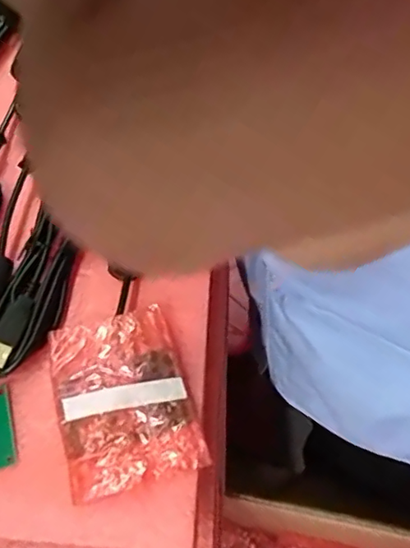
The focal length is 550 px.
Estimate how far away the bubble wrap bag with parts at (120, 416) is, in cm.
30.5
